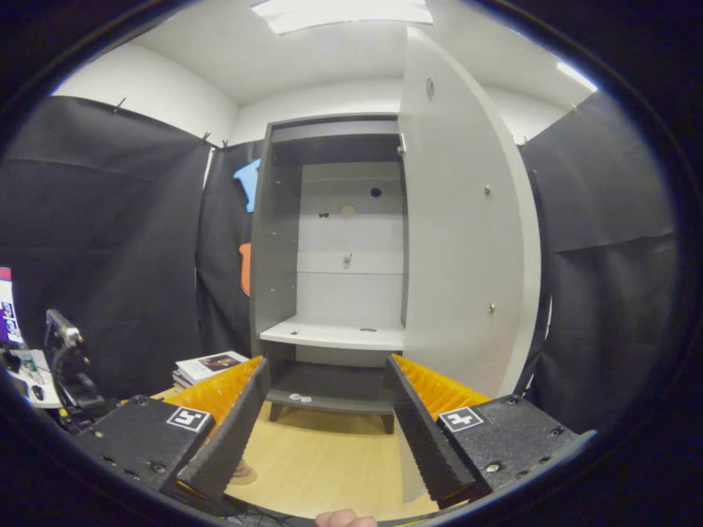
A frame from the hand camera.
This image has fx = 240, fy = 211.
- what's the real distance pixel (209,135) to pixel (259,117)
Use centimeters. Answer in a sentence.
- A string stretched from pixel (209,135) to pixel (259,117) would measure 50.3 cm.
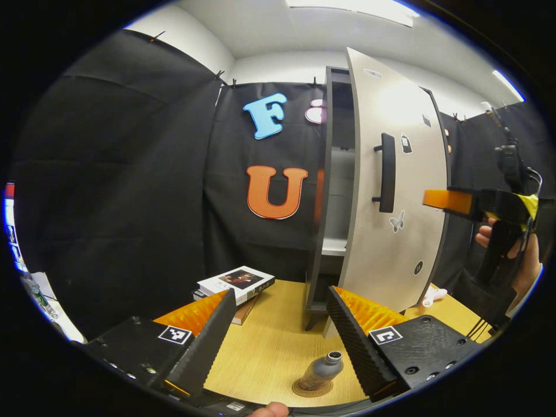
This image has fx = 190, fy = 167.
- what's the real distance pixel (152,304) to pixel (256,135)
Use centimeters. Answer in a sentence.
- A string stretched from pixel (152,304) to pixel (256,135) would measure 107.2 cm.
